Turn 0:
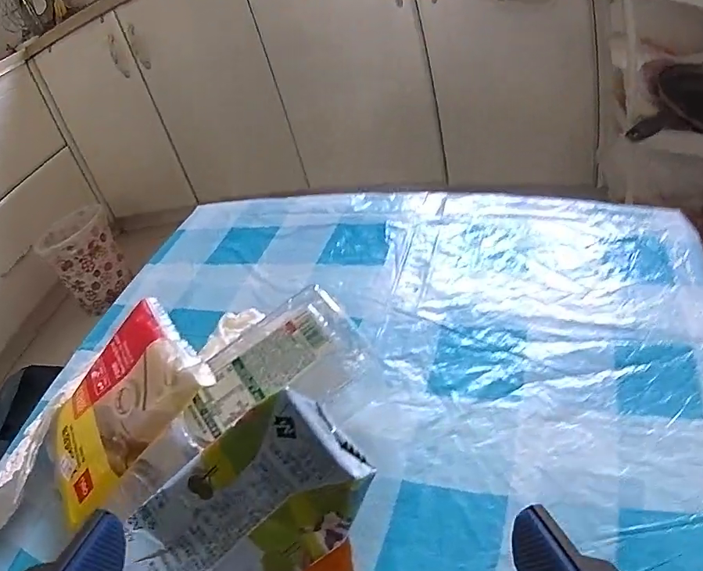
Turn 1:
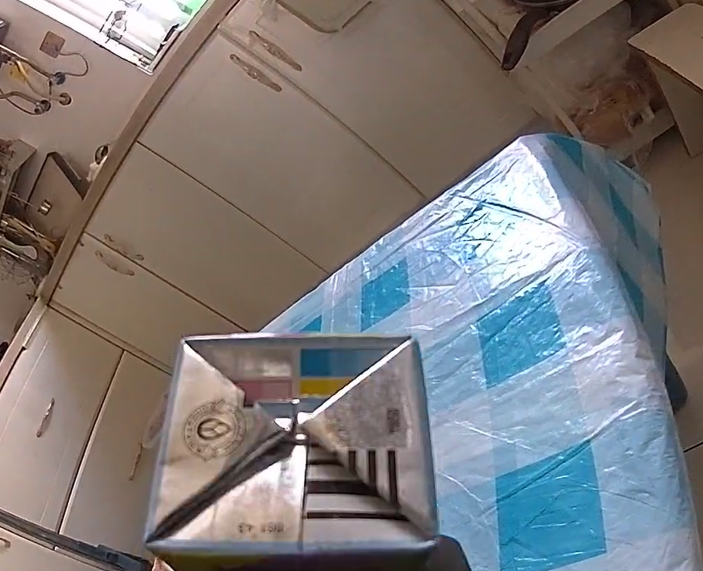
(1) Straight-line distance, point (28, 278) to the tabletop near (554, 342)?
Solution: Approx. 2.23 m.
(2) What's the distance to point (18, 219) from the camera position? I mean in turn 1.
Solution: Approx. 1.67 m.
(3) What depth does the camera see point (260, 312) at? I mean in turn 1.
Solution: Approx. 1.50 m.
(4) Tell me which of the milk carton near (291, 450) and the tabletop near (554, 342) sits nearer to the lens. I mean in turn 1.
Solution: The milk carton.
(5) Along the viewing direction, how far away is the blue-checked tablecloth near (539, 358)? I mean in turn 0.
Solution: Approx. 0.27 m.
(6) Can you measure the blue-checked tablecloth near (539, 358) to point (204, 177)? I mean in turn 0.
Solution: Approx. 1.26 m.
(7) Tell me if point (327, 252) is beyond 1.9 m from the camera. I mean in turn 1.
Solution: Nope.
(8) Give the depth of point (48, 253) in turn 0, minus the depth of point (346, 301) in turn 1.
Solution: 0.61 m.
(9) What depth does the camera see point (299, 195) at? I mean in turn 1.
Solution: Approx. 1.22 m.
